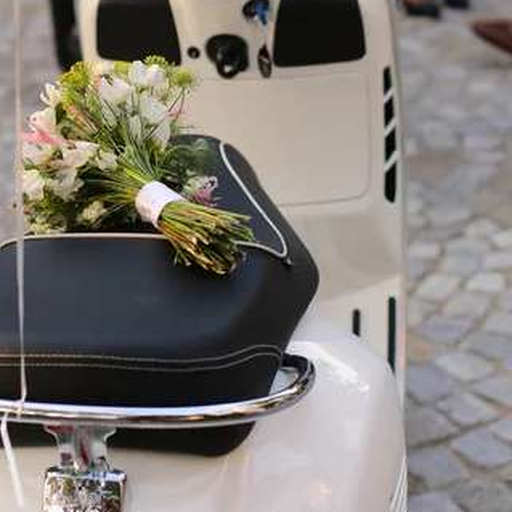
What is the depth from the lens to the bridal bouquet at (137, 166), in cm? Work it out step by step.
Edges: (25, 218), (248, 218)
Real size parallel to the image plane ≈ 29.6 cm
Size in the image = 248 − 25 = 223 px
Focal length ≈ 1270 px
Distance from the camera = focal length × real size ÷ size in the image = 1270 × 29.6 ÷ 223 = 168.6 cm
